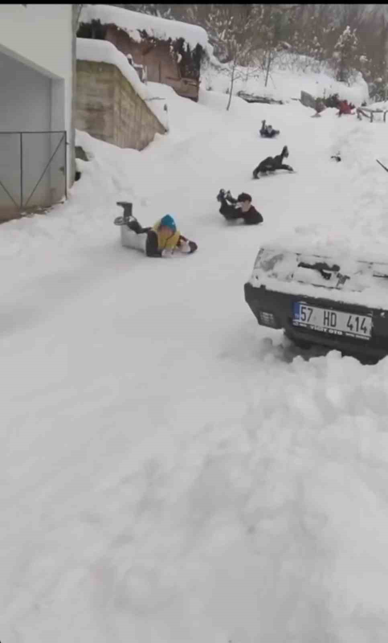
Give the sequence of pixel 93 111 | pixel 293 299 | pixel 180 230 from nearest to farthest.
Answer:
pixel 293 299 → pixel 180 230 → pixel 93 111

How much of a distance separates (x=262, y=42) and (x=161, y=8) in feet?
25.4

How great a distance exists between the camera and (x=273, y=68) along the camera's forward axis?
51.2m

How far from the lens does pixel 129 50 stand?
93.1 ft

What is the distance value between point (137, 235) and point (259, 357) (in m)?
5.03

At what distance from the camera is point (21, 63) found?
12555 millimetres

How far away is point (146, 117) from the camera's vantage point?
65.4ft

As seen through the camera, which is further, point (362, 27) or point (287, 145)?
point (362, 27)

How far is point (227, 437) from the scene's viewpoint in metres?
3.25

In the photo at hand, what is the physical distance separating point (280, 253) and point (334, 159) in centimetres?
1357

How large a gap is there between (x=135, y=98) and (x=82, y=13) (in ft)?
29.4

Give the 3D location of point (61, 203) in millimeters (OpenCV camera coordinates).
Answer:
(-2814, -2516, 12555)

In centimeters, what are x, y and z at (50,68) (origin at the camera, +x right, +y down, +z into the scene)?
(-286, -501, 1171)

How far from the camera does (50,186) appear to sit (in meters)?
13.0

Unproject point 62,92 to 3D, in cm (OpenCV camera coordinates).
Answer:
(-284, -494, 1275)

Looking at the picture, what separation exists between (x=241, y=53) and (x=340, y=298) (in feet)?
127

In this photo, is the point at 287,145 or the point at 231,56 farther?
the point at 231,56

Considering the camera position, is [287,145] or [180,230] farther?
[287,145]

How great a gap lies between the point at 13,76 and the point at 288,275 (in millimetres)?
11111

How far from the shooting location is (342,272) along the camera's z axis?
3879 mm

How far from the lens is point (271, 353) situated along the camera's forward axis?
14.8ft

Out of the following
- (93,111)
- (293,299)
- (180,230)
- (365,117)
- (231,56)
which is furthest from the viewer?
(231,56)

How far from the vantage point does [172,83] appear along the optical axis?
3011cm
